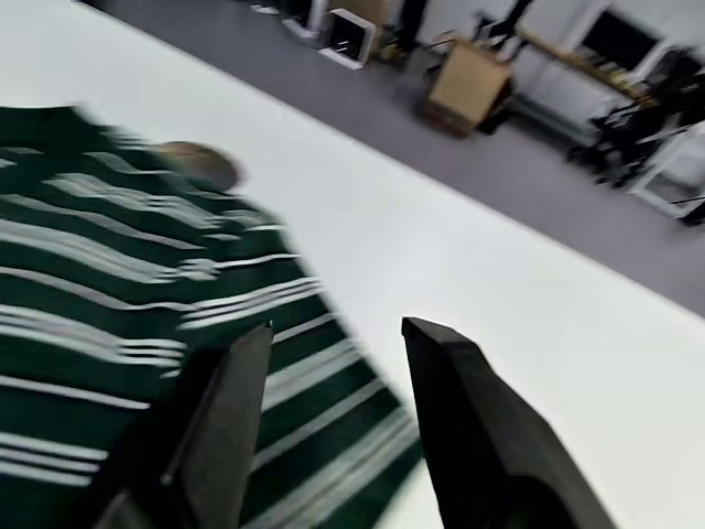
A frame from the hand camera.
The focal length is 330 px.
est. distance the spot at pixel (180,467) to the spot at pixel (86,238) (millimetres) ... 170
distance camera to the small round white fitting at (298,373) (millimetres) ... Not visible
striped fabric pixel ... (98,274)
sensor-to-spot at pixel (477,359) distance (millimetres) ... 71
